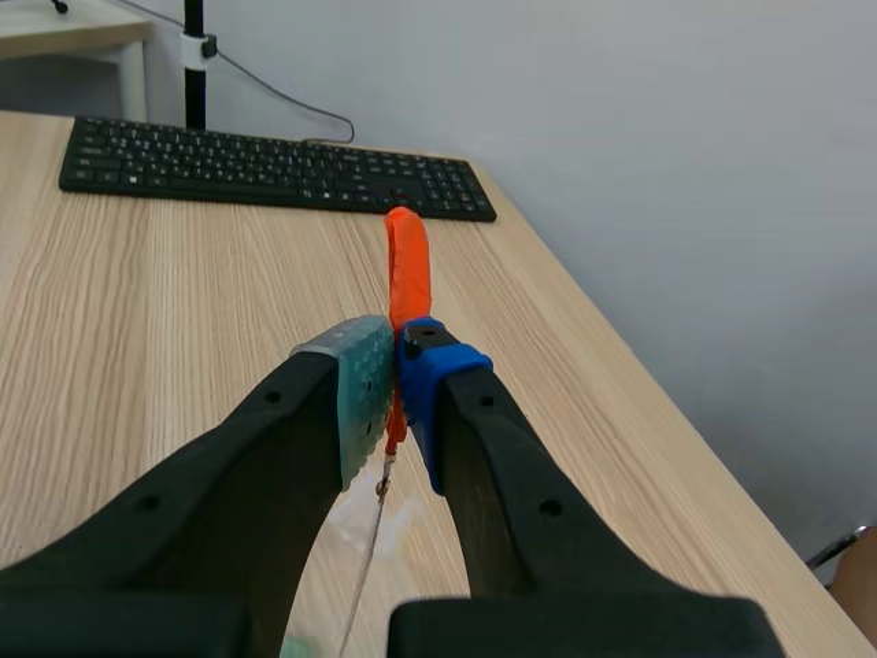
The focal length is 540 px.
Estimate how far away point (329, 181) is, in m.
0.556
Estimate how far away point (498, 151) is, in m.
0.715
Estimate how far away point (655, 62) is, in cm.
59.8
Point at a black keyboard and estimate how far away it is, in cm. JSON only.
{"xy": [126, 158], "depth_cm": 48.5}
